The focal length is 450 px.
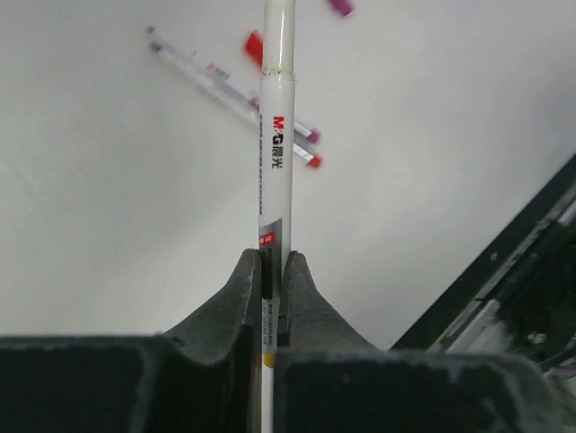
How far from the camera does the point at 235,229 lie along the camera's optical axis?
0.29 meters

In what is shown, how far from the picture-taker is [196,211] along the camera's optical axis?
28.4 cm

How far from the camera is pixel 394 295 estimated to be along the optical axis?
1.099 feet

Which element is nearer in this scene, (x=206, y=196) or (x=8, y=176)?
(x=8, y=176)

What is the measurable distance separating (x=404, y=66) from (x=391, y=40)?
24 millimetres

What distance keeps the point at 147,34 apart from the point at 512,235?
0.34m

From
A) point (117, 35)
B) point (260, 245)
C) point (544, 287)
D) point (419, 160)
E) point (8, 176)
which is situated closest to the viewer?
point (260, 245)

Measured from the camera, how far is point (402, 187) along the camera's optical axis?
0.35 m

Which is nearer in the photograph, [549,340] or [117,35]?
[117,35]

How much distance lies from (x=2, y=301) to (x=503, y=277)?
367 mm

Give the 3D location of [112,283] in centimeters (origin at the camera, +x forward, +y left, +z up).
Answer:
(26.1, 10.2, -3.9)

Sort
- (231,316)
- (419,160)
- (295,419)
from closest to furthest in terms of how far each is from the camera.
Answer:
(295,419)
(231,316)
(419,160)

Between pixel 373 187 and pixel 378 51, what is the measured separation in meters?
0.11

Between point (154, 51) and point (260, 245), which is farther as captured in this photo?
point (154, 51)

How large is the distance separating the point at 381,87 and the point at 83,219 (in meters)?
0.24

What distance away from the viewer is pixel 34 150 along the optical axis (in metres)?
0.25

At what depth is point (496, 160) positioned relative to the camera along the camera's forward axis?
39.2cm

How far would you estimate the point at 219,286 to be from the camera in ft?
0.94

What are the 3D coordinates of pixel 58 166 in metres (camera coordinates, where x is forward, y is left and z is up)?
(0.256, 0.132, 0.028)

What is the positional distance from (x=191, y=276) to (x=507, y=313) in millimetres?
263

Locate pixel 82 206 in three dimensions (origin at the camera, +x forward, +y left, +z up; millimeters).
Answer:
(259, 119, 6)

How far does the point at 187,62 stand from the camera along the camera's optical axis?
29.1 centimetres

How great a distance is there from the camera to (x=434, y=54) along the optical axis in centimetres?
37.6
